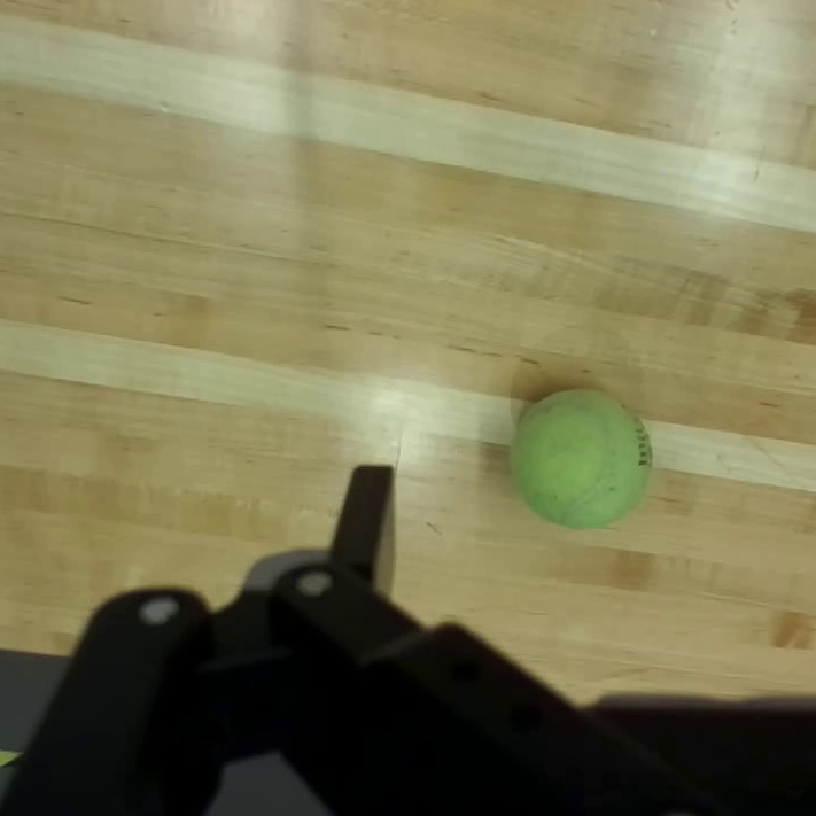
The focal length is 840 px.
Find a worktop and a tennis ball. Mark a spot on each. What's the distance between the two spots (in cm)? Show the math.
Worktop: at (84, 459), depth ≈ 41.6 cm
Tennis ball: at (582, 459), depth ≈ 36.4 cm
Offset in the image plane ≈ 24.0 cm
Depth offset = 41.6 - 36.4 = 5.2 cm
Distance = sqrt(offset in the image plane^2 + depth offset^2) = sqrt(24.0^2 + 5.2^2) = 24.6 cm
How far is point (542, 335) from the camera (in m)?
0.399
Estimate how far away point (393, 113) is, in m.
0.354
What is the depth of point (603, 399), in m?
0.379
